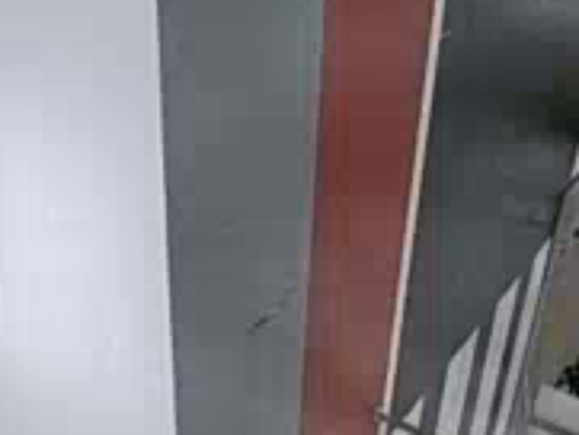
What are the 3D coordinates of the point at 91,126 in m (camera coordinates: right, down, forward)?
(-0.105, -0.048, 0.366)

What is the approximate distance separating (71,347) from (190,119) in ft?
4.388

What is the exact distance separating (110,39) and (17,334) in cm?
16.2

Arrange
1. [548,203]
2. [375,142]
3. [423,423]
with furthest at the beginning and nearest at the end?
[548,203] → [423,423] → [375,142]

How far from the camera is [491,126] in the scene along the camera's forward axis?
12.904 ft

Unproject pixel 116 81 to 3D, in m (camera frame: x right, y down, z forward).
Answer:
(-0.093, -0.072, 0.373)

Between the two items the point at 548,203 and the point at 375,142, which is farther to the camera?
the point at 548,203

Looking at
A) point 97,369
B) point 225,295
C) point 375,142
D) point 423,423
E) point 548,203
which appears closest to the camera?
point 97,369

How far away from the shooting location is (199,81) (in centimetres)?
169.1

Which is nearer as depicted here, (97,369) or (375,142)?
(97,369)

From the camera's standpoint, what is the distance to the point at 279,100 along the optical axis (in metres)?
2.017

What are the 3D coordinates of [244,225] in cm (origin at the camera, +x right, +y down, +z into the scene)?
(-13.2, 2.5, 201.1)

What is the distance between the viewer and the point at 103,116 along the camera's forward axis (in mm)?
373

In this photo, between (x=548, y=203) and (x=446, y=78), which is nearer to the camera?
(x=446, y=78)

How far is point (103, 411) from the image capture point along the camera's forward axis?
43.2 centimetres

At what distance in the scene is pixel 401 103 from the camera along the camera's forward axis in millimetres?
2780

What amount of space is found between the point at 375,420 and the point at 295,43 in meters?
2.206

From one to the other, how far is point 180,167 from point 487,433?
17.698ft

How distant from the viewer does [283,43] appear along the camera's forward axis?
195.9cm

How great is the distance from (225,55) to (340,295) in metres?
1.269

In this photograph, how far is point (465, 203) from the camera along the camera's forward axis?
152.64 inches

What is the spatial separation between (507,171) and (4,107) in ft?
14.491

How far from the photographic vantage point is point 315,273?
2.489 m
